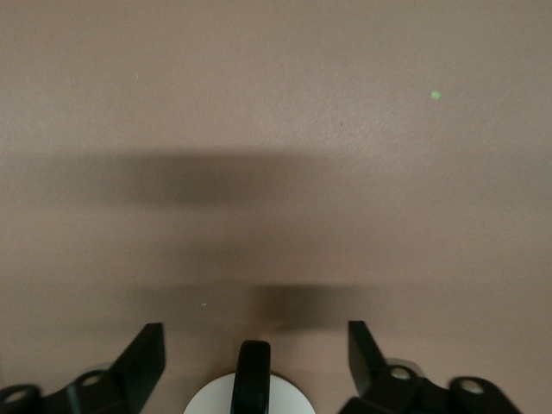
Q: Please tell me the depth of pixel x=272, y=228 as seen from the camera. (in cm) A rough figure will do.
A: Roughly 19 centimetres
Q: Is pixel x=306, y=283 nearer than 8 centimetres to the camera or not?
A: No
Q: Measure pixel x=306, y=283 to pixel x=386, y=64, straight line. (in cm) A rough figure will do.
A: Roughly 13 centimetres
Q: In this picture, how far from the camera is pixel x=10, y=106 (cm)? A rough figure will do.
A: Roughly 18 centimetres
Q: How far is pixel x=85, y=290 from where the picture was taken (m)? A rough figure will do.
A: Roughly 0.20 metres
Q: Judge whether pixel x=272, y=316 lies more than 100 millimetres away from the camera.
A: Yes
